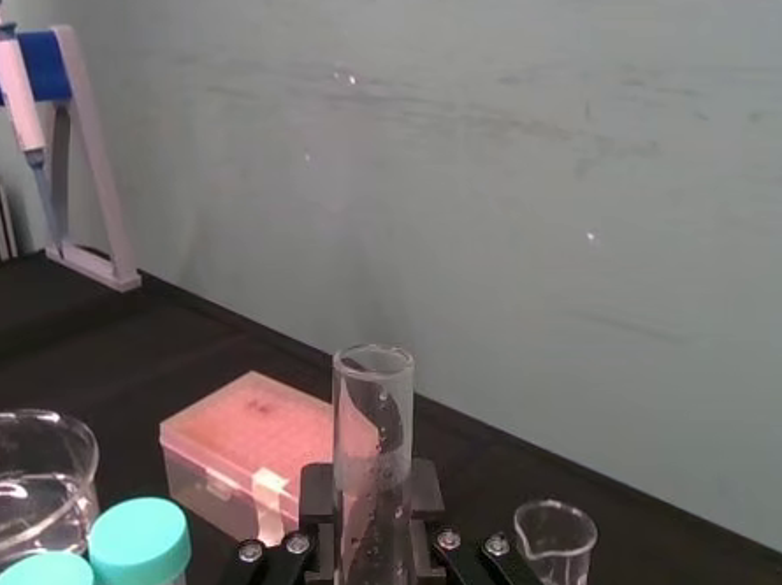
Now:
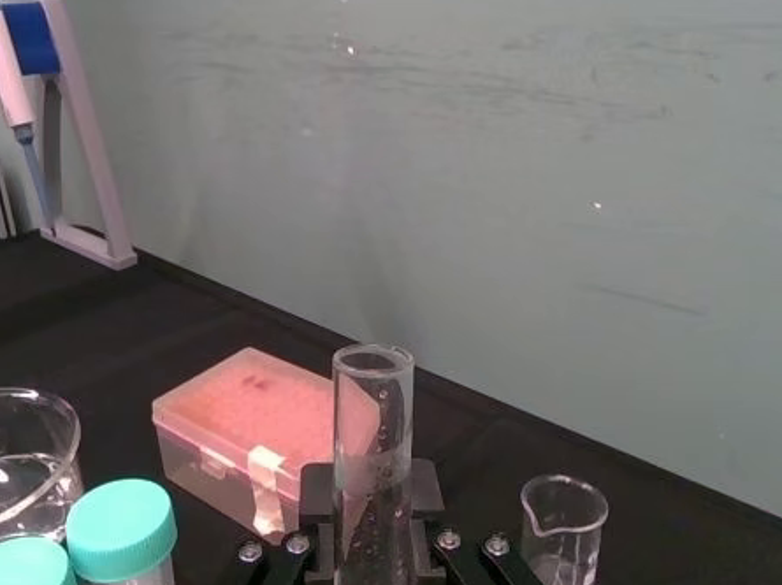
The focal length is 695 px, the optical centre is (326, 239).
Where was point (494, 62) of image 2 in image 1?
[492, 95]
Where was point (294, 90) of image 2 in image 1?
[296, 117]
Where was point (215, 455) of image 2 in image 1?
[220, 477]
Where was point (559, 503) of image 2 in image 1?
[550, 528]
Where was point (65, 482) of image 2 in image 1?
[83, 502]
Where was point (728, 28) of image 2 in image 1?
[716, 70]
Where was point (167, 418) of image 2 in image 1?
[174, 440]
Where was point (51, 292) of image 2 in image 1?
[57, 312]
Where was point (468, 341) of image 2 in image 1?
[463, 366]
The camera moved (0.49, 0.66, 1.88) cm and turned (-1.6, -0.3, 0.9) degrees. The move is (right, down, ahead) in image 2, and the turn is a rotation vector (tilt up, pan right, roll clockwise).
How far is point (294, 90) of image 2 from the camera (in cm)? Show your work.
Same point in image 1: (296, 117)
Lens distortion: small
Corrected for the turn = (296, 117) rotated by (1.6, 0.3, -0.9) degrees = (297, 97)
Parallax in y = 97 - 90 = 7 px, too small to triangulate
Depth: about 93.6 cm
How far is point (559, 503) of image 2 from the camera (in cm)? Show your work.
Same point in image 1: (550, 528)
Lens distortion: small
Corrected for the turn = (550, 528) rotated by (1.6, 0.3, -0.9) degrees = (556, 502)
Parallax in x = 556 - 559 = -3 px, too small to triangulate
Depth: about 33.9 cm
